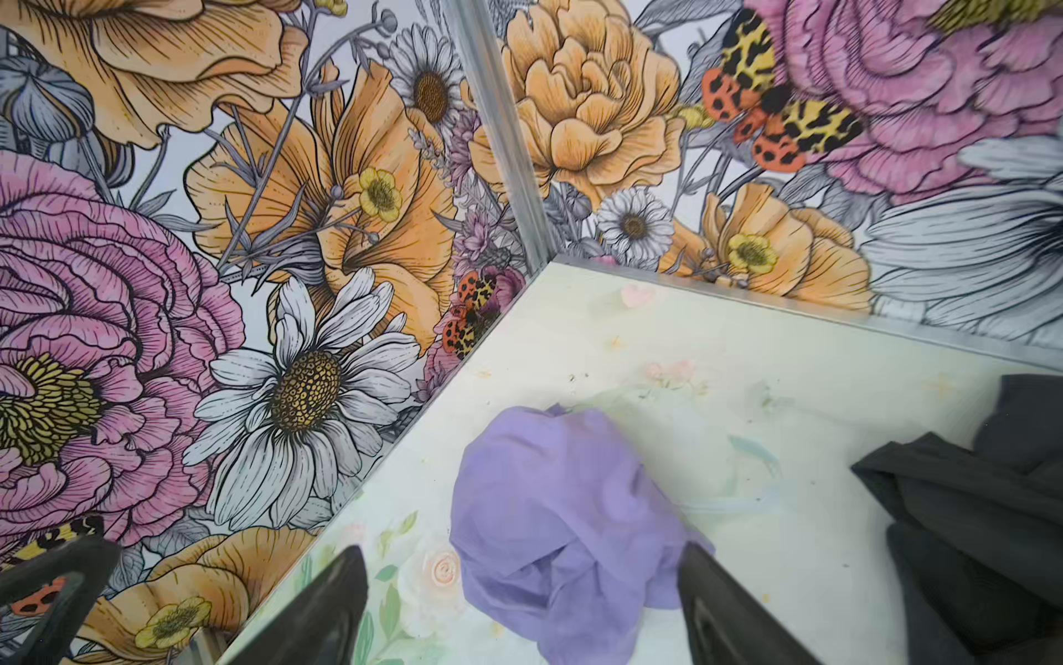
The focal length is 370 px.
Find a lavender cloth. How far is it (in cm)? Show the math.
Pixel: (551, 583)
Edges: (488, 615), (638, 458)
Size in pixels = sqrt((638 - 488)**2 + (615 - 458)**2) = 217 px
Physical size ~ 21.3 cm
Depth = focal length * physical size / size in pixels = 370 * 21.3 / 217 = 36.3 cm
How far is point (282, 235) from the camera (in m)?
0.41
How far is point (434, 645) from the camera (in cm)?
37.4
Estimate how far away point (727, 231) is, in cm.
49.4
